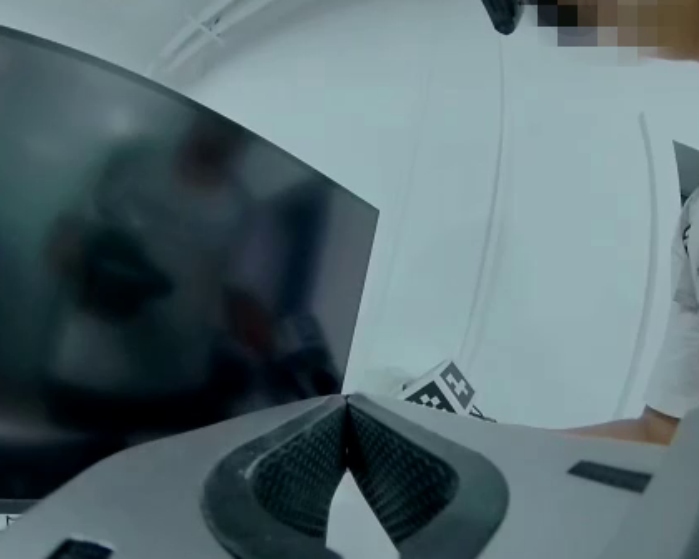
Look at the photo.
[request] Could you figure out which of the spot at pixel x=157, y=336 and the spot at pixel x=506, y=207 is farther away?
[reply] the spot at pixel x=506, y=207
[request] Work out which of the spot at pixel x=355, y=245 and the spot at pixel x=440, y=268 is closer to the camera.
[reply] the spot at pixel x=355, y=245
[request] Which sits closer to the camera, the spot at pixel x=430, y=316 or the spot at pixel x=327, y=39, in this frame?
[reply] the spot at pixel x=430, y=316
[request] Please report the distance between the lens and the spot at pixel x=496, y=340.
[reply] roughly 679 mm
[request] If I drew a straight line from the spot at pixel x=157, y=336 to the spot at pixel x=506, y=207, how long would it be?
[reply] roughly 872 mm
